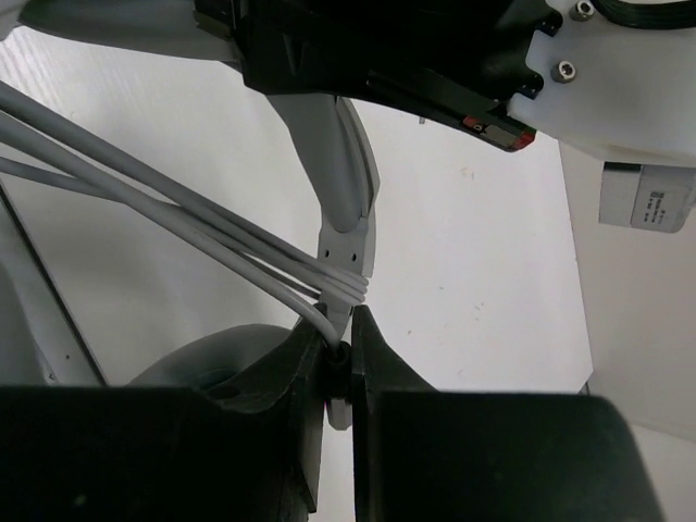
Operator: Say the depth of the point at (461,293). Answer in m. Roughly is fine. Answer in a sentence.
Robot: From where the picture was taken, the point at (461,293) is about 0.54 meters away.
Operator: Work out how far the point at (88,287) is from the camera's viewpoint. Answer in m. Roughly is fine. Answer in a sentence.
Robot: Looking through the camera, the point at (88,287) is about 0.28 meters away.
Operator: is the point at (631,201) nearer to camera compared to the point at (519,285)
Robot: yes
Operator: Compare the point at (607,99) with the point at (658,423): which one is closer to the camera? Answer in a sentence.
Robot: The nearer to the camera, of the point at (607,99) and the point at (658,423), is the point at (607,99).
